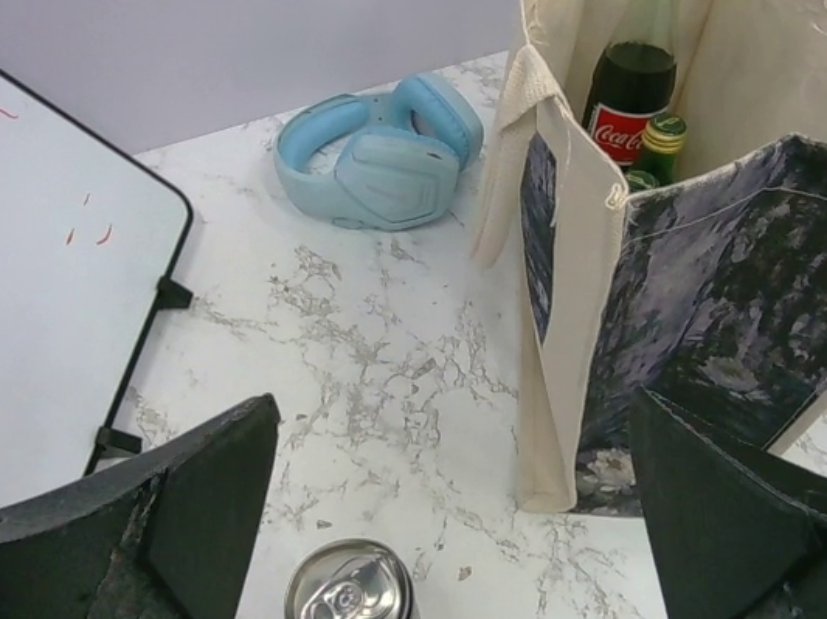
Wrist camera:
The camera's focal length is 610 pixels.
Would the smaller green-capped bottle at pixel <663, 137> go between two walls 1 cm apart? Reply YES or NO.
=> NO
Give an estimate of the distance between the smaller green-capped bottle at pixel <663, 137> and the silver can at pixel <349, 613>. Measure in centimeters. Reply in plain English.
=> The real-world distance between the smaller green-capped bottle at pixel <663, 137> and the silver can at pixel <349, 613> is approximately 34.2 cm.
Based on this photo, what's the distance between the cola bottle at pixel <636, 67> and the canvas bag at pixel <818, 47> in centimeters? Reply in plain English.
=> As the crow flies, the cola bottle at pixel <636, 67> to the canvas bag at pixel <818, 47> is 11.9 cm.
